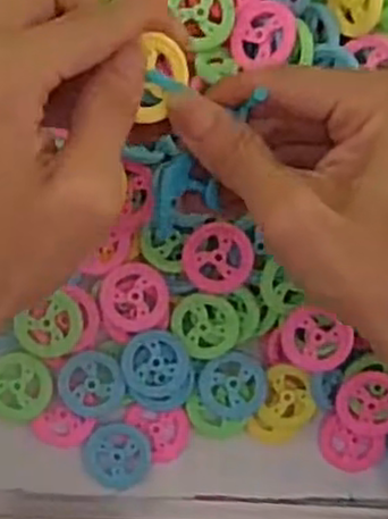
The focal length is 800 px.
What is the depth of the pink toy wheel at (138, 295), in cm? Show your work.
Edge pixels: (134, 261), (134, 334)
Physical span ≈ 3.2 cm
Span in pixels = 334 − 261 = 73 px
Depth = focal length × physical span ÷ span in pixels = 800 × 3.2 ÷ 73 = 35.1 cm
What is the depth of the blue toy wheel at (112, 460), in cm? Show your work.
Edge pixels: (81, 455), (151, 455)
Physical span ≈ 3.2 cm
Span in pixels = 151 − 81 = 70 px
Depth = focal length × physical span ÷ span in pixels = 800 × 3.2 ÷ 70 = 36.6 cm
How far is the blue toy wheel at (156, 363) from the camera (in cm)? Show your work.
Edge pixels: (156, 330), (156, 405)
Physical span ≈ 3.3 cm
Span in pixels = 405 − 330 = 75 px
Depth = focal length × physical span ÷ span in pixels = 800 × 3.3 ÷ 75 = 35.2 cm
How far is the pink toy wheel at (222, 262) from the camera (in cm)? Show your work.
Edge pixels: (181, 257), (254, 257)
Physical span ≈ 3.2 cm
Span in pixels = 254 − 181 = 73 px
Depth = focal length × physical span ÷ span in pixels = 800 × 3.2 ÷ 73 = 35.1 cm
